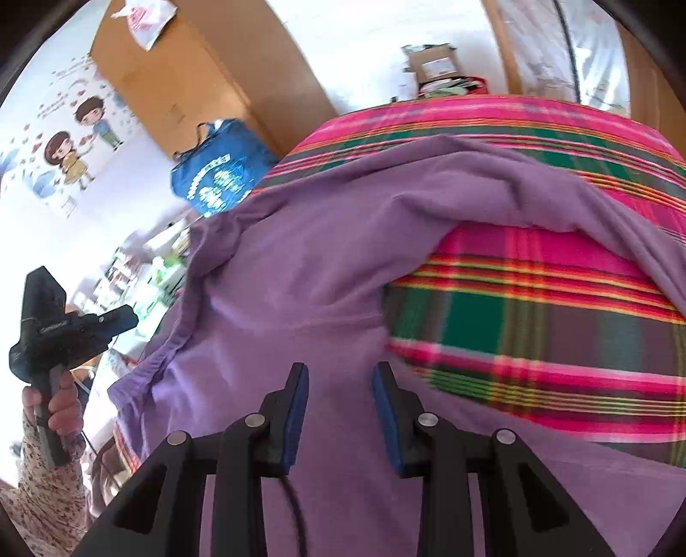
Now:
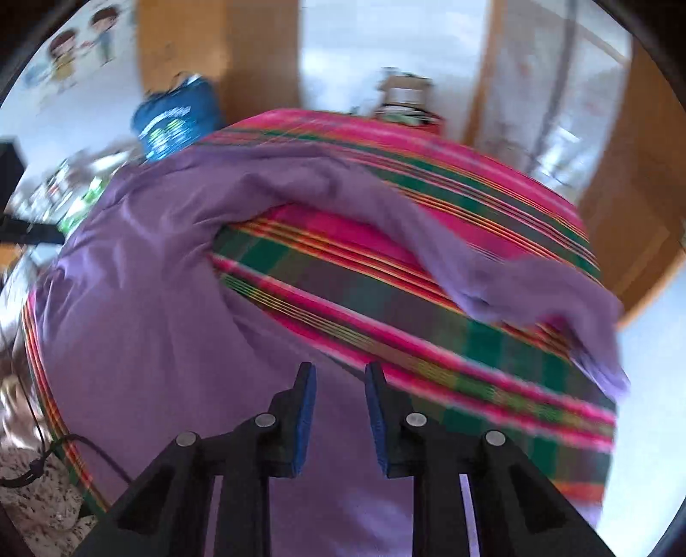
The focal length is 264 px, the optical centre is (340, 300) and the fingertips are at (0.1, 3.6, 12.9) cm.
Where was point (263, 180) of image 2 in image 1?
[423, 202]
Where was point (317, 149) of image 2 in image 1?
[453, 141]
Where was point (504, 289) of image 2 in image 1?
out of view
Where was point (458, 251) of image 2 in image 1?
[666, 243]
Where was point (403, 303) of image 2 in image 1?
[655, 337]
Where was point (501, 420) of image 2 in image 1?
out of view
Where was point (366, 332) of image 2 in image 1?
[636, 395]
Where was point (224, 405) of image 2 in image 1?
out of view
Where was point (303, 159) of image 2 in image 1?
[437, 159]
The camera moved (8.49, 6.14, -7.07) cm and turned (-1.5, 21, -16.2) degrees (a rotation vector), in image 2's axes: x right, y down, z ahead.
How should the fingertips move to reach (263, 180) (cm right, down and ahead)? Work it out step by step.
In image 1: (423, 202)
Lens distortion: too large to triangulate
Estimated depth ≈ 23.0 cm
Right of the camera ≈ -7.5 cm
Down from the camera ≈ -11.7 cm
From the fingertips = (right, down, depth) - fingertips = (-7.5, -11.7, 23.0) - (0.1, 3.6, 12.9) = (-7.6, -15.3, 10.1) cm
Would closing now pinch that exact spot? no
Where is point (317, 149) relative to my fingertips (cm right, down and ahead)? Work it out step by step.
In image 1: (453, 141)
Lens distortion: too large to triangulate
Estimated depth ≈ 27.8 cm
Right of the camera ≈ -2.7 cm
Down from the camera ≈ -18.1 cm
From the fingertips = (right, down, depth) - fingertips = (-2.7, -18.1, 27.8) - (0.1, 3.6, 12.9) = (-2.8, -21.7, 14.9) cm
Would closing now pinch that exact spot? no
